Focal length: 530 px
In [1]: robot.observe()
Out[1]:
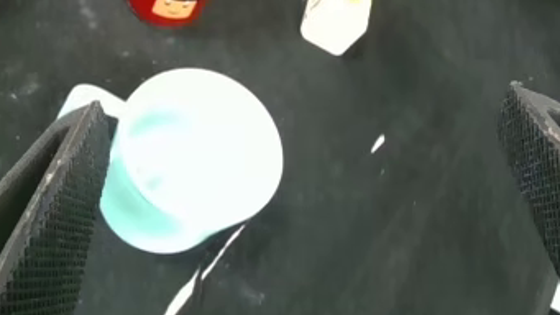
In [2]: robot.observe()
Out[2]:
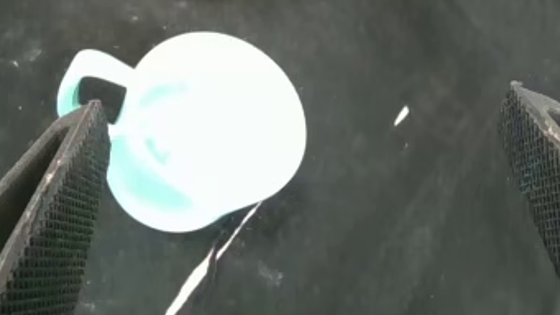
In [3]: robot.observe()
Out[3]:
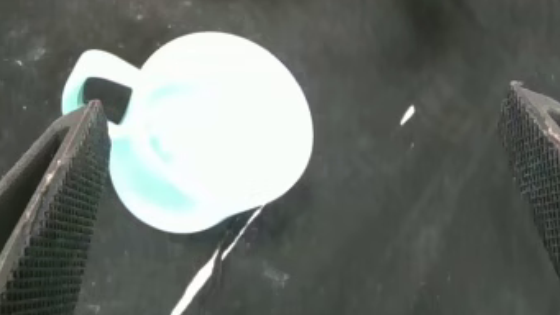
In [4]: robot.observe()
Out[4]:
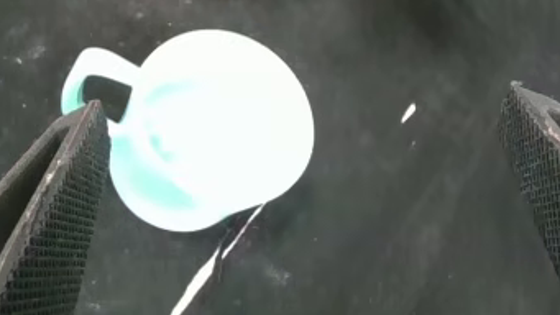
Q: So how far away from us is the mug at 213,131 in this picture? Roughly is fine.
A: 22 cm
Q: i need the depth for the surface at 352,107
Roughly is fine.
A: 37 cm
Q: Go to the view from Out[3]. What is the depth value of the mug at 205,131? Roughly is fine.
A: 22 cm
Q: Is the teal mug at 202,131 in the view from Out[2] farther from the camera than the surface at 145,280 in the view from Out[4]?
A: no
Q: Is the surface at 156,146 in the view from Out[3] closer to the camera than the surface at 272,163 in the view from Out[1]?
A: yes
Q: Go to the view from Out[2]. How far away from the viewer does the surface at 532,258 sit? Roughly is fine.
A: 42 cm
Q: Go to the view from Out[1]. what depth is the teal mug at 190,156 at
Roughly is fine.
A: 24 cm
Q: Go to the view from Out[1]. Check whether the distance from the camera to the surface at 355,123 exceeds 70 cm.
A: no
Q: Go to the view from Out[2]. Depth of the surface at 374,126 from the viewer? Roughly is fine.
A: 39 cm
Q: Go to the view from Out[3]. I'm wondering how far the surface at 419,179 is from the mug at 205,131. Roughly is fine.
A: 21 cm
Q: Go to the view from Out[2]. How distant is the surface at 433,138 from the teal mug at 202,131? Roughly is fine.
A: 24 cm
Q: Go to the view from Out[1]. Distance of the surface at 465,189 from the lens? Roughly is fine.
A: 45 cm
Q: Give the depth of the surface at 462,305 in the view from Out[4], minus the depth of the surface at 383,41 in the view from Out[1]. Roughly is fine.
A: -11 cm
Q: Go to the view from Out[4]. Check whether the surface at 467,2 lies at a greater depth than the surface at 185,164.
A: yes
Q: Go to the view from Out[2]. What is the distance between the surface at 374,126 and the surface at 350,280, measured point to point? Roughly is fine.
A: 11 cm
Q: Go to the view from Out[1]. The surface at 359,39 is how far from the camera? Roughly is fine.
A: 46 cm
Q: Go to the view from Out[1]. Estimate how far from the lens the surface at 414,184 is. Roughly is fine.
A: 43 cm
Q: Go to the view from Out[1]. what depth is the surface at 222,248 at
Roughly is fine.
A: 33 cm
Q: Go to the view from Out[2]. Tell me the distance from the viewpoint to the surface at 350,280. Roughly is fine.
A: 34 cm
